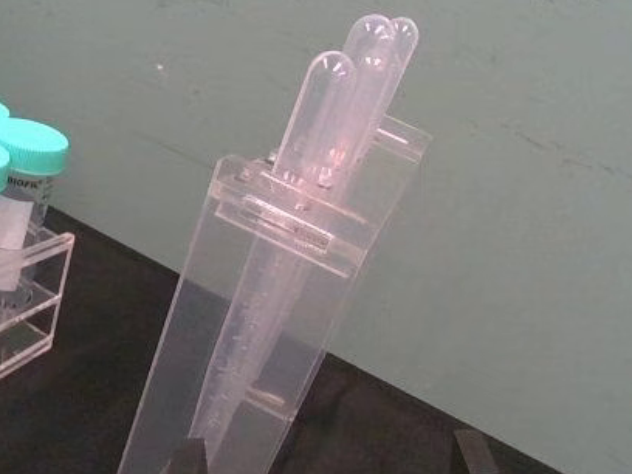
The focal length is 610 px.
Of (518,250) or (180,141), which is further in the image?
(180,141)

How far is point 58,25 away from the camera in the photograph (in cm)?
71.4

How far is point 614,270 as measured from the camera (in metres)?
0.615

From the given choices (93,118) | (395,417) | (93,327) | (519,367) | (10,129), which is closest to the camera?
(10,129)

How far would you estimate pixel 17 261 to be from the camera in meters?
0.279

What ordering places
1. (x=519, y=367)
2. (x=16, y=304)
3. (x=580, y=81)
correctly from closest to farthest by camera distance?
1. (x=16, y=304)
2. (x=580, y=81)
3. (x=519, y=367)

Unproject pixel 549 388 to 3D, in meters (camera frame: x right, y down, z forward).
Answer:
(0.260, 0.169, 0.681)

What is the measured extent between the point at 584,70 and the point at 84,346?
0.487 meters

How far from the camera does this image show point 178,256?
30.69 inches

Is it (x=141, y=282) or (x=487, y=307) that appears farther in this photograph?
(x=487, y=307)

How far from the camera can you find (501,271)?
0.652 meters

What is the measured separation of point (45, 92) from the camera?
2.460 ft

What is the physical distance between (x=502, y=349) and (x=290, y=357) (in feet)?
1.828

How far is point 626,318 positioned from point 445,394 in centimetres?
22.0

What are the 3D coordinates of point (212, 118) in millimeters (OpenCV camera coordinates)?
(-118, -136, 698)

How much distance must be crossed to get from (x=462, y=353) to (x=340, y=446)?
37.8cm

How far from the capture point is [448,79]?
0.603m

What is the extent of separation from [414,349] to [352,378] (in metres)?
0.319

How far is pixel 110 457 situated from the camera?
293 millimetres

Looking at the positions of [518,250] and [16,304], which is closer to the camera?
[16,304]

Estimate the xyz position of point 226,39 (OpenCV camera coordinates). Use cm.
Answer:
(-9.7, -21.5, 66.2)

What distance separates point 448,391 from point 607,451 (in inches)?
7.29

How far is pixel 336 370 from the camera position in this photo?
41.9 centimetres
